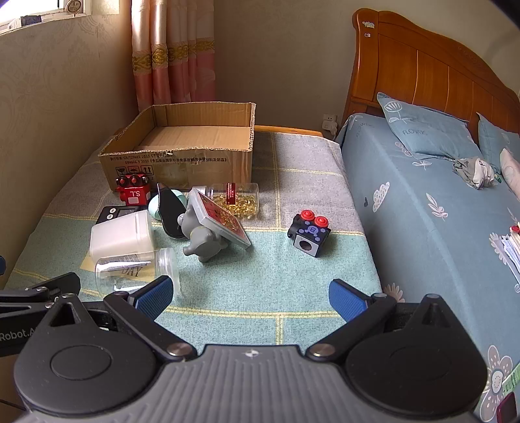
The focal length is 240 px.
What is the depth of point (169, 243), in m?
0.32
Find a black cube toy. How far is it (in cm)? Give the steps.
Position in the image: (309, 231)
Endpoints: (292, 223), (325, 240)
Span in pixels = √((325 - 292)² + (240 - 223)²) = 37 px
Physical span ≈ 4.9 cm
Depth = focal length · physical span / span in pixels = 240 · 4.9 / 37 = 31.8 cm
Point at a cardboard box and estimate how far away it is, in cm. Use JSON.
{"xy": [174, 160], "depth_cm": 34.4}
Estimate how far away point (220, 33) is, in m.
0.98
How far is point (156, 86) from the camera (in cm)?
60.7
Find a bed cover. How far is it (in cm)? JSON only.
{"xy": [432, 229], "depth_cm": 51.6}
